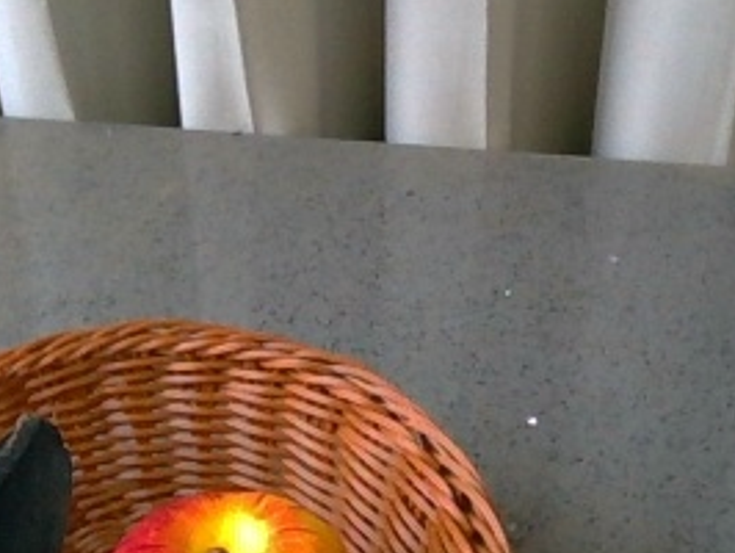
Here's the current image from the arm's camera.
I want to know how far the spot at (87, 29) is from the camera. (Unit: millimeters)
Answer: 690 mm
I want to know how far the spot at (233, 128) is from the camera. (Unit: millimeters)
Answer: 711 mm
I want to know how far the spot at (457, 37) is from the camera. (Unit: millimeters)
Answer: 640 mm
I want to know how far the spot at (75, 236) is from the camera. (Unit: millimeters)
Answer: 612 mm
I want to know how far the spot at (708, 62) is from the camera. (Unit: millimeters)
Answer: 635 mm
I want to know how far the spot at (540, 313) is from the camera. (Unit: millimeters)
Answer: 544 mm
